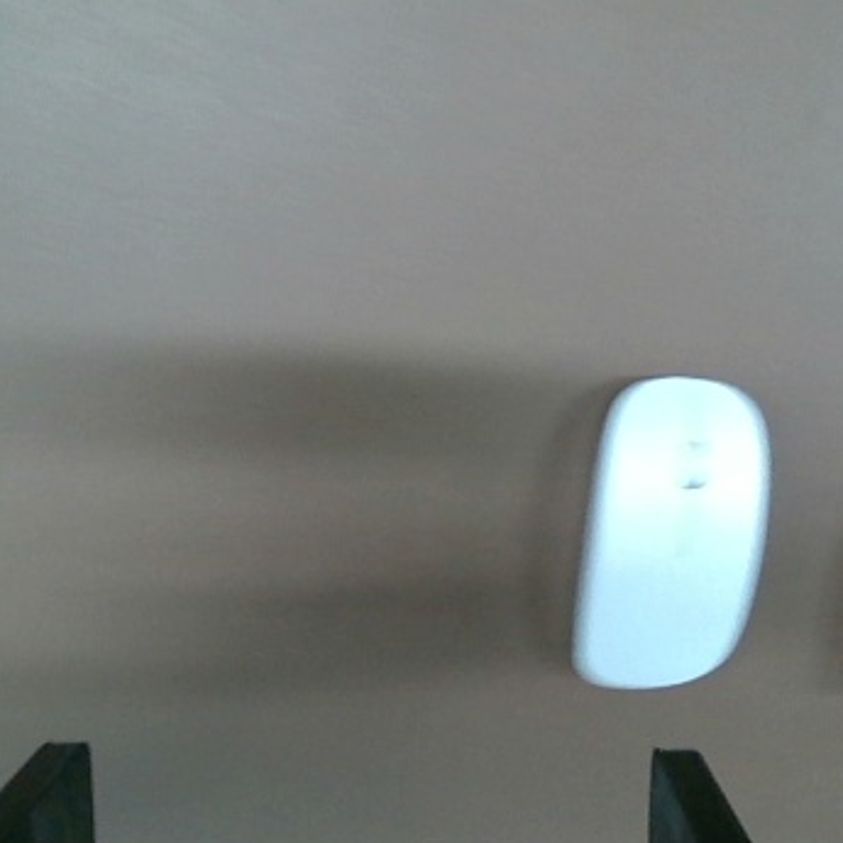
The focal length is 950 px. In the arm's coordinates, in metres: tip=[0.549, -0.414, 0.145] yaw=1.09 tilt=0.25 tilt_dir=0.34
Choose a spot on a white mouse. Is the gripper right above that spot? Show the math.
White mouse: pixel (678, 509)
Where the gripper would land: (314, 484)
Gap right in the image ≈ 0.116 m
Gap up in the image ≈ -0.009 m
Image right, in the arm's axes = (cos(yaw), sin(yaw)) = (cos(1.09), sin(1.09)) = (0.462, 0.887)
Image up, in the arm's axes = (-sin(yaw), cos(yaw)) = (-0.887, 0.462)
Move = gap right × image right + gap up × image up = 0.116 × (0.462, 0.887) + (-0.009) × (-0.887, 0.462) = (0.062, 0.099) m
Target = tip + move = (0.549, -0.414) + (0.062, 0.099) = (0.611, -0.315) m
Distance to move = √(0.062² + 0.099²) = 0.117 m
Lined up (within 0.02 m)? 0.117 ≥ 0.02, so no
